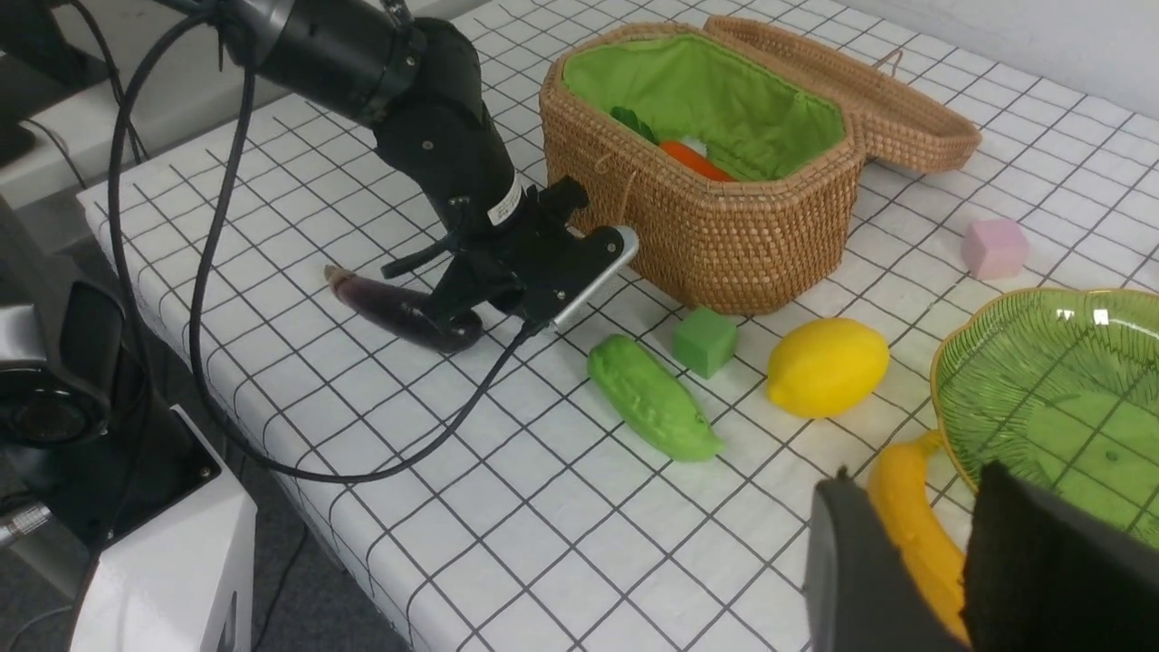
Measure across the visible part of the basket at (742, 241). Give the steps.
Physical span ~ 27.9 cm
Opposite edges: (567, 53), (848, 229)
Span in the image = sqrt((848 - 567)**2 + (229 - 53)**2) = 332 px
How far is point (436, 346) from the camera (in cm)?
66.0
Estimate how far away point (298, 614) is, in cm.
141.3
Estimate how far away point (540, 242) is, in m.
0.540
